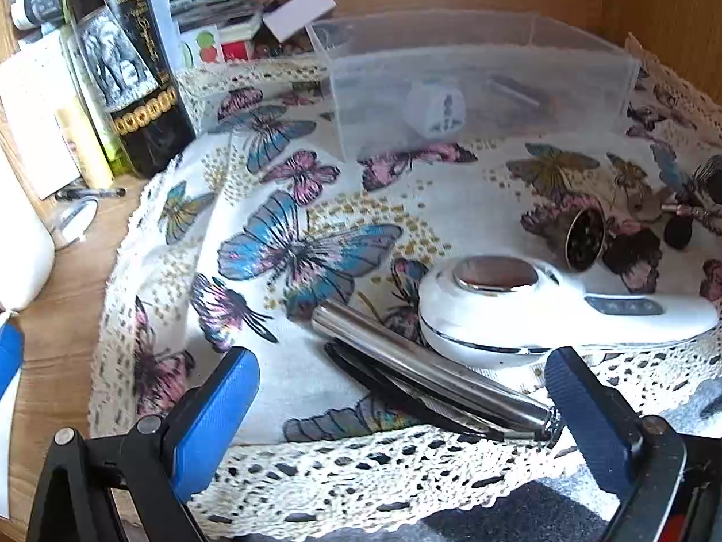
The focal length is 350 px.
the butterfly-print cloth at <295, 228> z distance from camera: 18.6 cm
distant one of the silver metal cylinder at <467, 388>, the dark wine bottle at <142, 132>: The dark wine bottle
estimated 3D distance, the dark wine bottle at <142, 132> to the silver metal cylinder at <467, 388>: 29.5 cm
